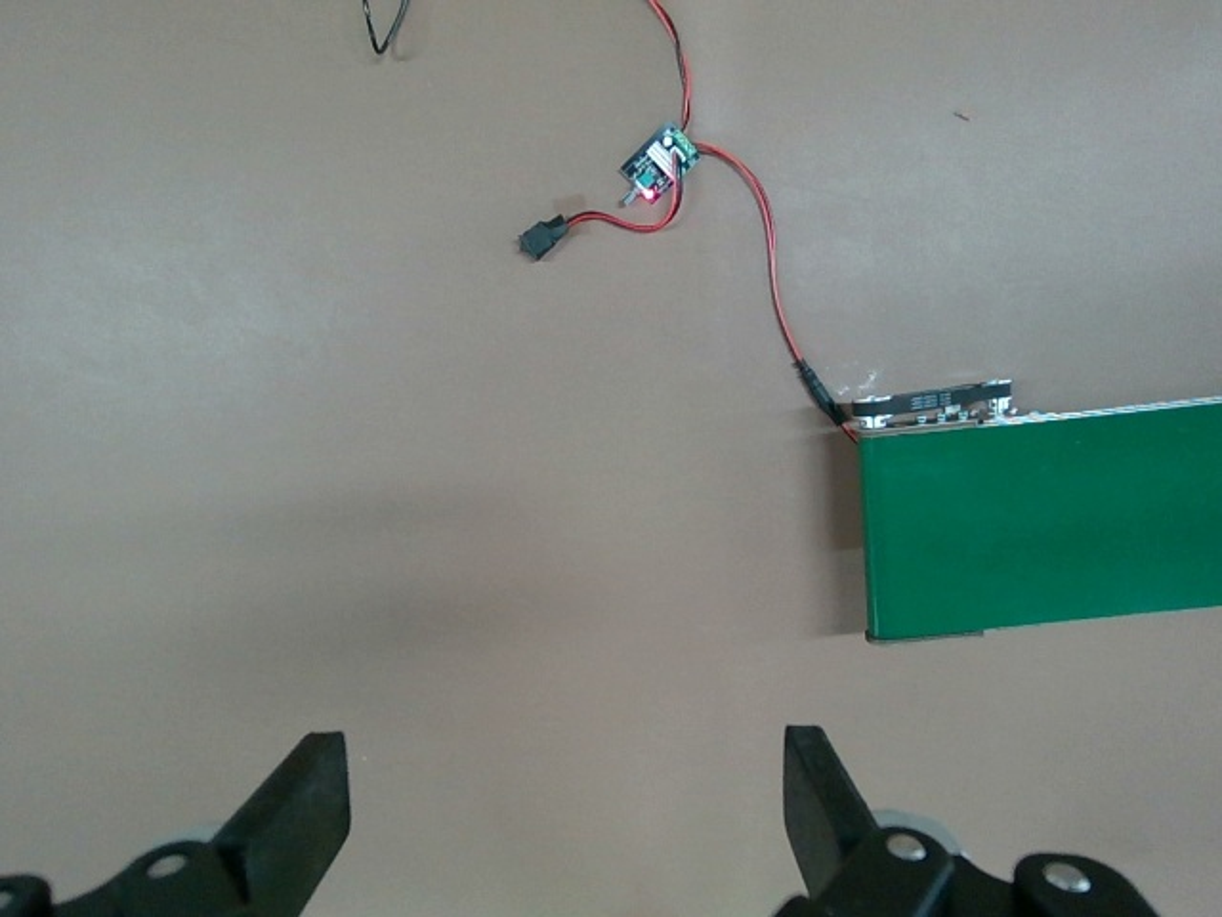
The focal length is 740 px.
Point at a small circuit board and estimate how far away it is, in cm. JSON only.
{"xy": [669, 151], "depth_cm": 53.8}
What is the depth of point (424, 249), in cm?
56.4
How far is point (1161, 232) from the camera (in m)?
0.551
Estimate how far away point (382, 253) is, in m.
0.565
